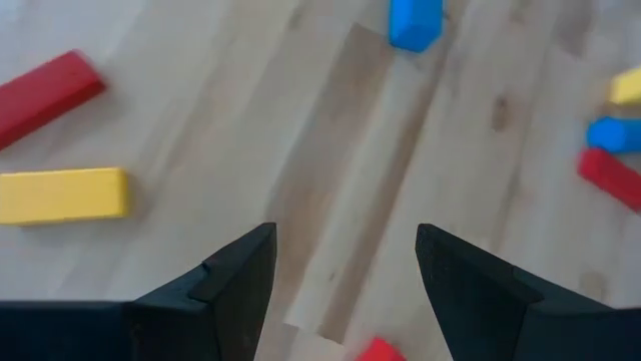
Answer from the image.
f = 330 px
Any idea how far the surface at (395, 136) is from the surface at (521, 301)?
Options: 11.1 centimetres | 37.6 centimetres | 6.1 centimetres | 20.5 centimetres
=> 20.5 centimetres
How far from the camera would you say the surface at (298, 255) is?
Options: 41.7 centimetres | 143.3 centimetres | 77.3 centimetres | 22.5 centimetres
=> 22.5 centimetres
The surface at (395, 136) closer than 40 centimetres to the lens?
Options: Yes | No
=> Yes
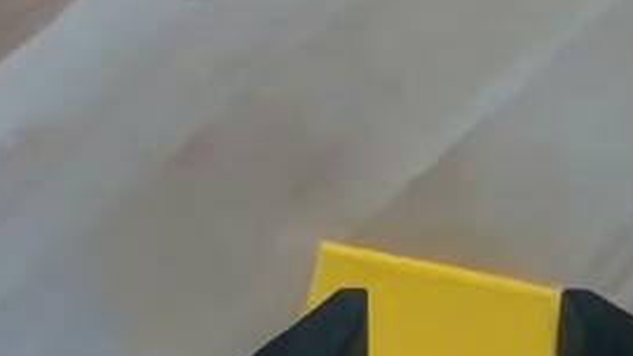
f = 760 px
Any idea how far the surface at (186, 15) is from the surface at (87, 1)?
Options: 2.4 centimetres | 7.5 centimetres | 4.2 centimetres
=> 2.4 centimetres
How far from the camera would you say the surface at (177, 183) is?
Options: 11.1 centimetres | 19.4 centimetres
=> 19.4 centimetres
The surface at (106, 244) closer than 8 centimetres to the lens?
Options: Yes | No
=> No
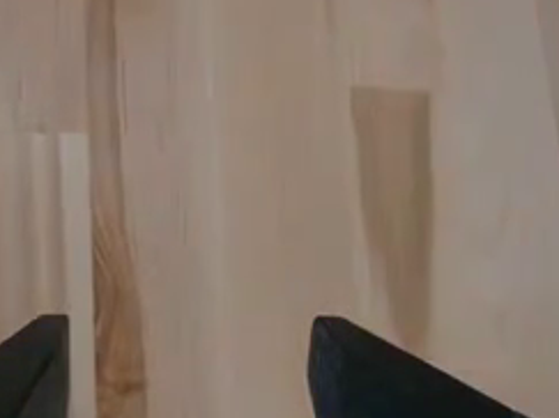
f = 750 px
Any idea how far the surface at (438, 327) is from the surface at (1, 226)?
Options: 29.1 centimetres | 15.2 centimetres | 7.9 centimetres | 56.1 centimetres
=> 15.2 centimetres
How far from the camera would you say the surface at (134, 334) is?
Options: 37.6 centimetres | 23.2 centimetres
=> 23.2 centimetres
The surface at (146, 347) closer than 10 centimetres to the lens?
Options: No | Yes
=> No
